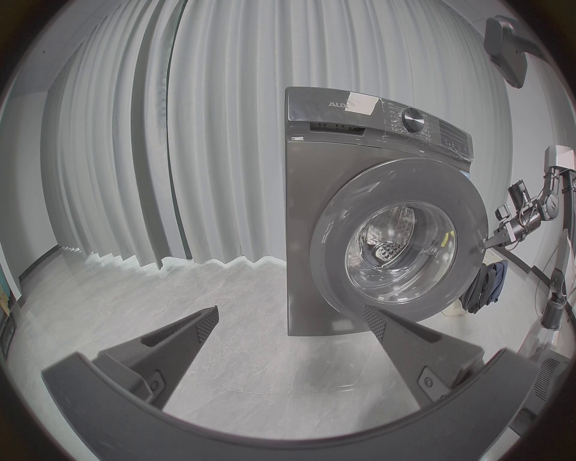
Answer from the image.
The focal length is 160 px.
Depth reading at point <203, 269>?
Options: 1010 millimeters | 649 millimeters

1010 millimeters

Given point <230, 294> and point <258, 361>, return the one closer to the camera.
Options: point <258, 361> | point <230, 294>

point <258, 361>

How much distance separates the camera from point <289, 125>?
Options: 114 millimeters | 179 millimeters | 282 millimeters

282 millimeters

